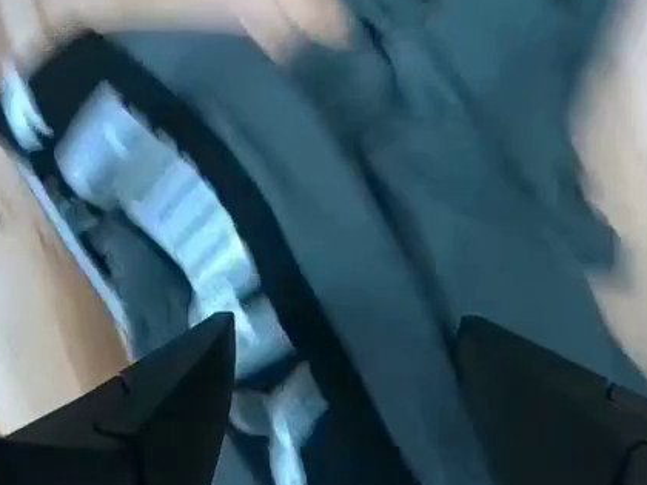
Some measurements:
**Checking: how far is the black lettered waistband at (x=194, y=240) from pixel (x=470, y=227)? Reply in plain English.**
The distance from the black lettered waistband at (x=194, y=240) to pixel (x=470, y=227) is 7.8 cm.

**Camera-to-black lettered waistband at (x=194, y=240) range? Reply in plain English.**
The black lettered waistband at (x=194, y=240) is at a depth of 12.2 cm.

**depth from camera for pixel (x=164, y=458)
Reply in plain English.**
From the lens, pixel (x=164, y=458) is about 6.5 cm away.

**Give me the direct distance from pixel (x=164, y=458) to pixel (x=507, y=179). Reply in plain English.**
The 3D distance between pixel (x=164, y=458) and pixel (x=507, y=179) comes to 13.2 cm.

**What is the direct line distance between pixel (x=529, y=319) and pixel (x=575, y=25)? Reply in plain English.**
Straight-line distance, pixel (x=529, y=319) to pixel (x=575, y=25): 9.8 cm.

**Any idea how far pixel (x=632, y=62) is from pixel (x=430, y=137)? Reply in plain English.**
A string stretched from pixel (x=632, y=62) to pixel (x=430, y=137) would measure 7.8 cm.

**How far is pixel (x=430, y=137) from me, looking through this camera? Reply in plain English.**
The picture puts pixel (x=430, y=137) at a depth of 15.3 cm.

